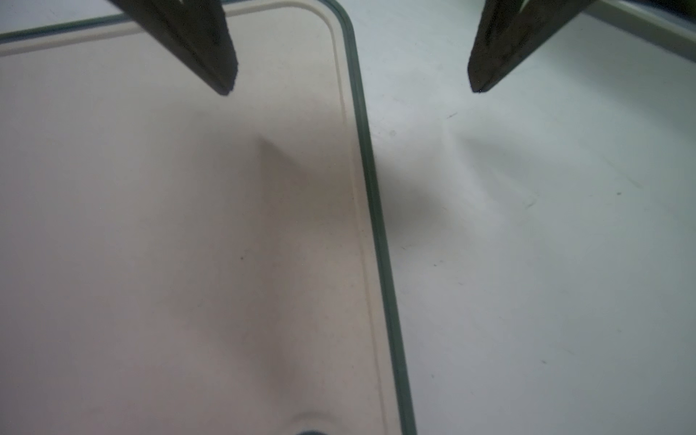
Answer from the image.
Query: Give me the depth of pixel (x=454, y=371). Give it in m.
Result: 0.096 metres.
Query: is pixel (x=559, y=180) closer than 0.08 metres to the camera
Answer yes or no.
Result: No.
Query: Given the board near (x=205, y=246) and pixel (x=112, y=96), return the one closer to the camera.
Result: The board near (x=205, y=246).
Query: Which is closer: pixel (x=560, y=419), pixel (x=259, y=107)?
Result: Pixel (x=560, y=419).
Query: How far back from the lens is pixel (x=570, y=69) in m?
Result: 0.126 metres.
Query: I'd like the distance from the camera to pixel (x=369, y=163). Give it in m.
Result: 0.119 metres.
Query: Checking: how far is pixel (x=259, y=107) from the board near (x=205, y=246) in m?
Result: 0.072 metres.
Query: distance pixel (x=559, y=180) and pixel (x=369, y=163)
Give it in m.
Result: 0.088 metres.
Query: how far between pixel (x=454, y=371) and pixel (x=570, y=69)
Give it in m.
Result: 0.151 metres.
